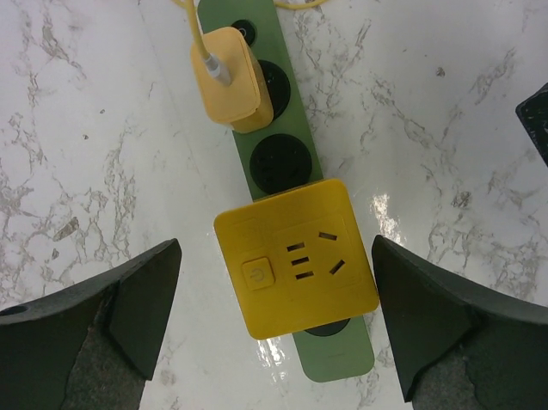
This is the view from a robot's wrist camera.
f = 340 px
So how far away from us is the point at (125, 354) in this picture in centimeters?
9.7
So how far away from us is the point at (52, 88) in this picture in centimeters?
24.7
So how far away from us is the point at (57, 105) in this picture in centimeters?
24.7
